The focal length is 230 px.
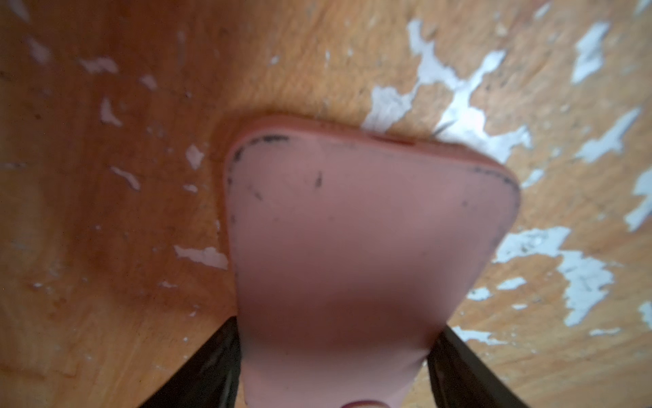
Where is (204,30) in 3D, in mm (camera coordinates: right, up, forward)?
(-29, 35, 51)

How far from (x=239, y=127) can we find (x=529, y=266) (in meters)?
0.103

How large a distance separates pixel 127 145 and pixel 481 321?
0.138m

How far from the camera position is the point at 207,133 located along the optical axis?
6.2 centimetres

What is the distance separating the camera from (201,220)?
76 mm

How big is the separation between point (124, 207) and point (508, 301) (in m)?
0.142

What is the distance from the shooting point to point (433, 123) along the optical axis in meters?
0.058

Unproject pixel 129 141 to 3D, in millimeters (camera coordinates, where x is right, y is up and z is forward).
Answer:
(-57, 14, 64)

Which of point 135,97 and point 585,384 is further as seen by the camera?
point 585,384

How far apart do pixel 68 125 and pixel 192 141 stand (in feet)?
0.111

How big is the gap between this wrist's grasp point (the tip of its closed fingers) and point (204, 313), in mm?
55

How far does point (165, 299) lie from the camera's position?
0.097 meters

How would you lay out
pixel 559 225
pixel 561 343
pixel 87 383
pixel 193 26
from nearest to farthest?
pixel 193 26 < pixel 559 225 < pixel 561 343 < pixel 87 383

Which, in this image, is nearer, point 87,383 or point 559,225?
point 559,225

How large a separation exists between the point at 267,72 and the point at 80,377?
20.0cm

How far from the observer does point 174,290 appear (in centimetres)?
9.4

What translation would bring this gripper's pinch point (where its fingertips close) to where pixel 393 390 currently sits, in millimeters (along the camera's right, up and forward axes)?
(27, -27, 4)

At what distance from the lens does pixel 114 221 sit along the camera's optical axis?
0.256ft

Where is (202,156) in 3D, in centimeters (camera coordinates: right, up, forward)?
(-3.7, 1.1, 6.5)

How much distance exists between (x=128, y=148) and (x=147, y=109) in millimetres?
14

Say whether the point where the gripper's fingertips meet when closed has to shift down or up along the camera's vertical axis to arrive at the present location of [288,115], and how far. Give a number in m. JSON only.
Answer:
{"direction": "up", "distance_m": 0.070}

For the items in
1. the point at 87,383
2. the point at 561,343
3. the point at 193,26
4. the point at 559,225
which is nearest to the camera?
the point at 193,26

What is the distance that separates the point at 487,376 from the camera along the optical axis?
0.197 feet

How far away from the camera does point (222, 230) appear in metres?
0.078

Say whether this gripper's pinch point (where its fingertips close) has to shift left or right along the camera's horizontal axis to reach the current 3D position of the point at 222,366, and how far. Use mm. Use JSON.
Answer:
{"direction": "left", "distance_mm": 38}

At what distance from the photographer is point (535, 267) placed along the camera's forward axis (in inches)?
3.13

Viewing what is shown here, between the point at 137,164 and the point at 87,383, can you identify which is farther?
the point at 87,383
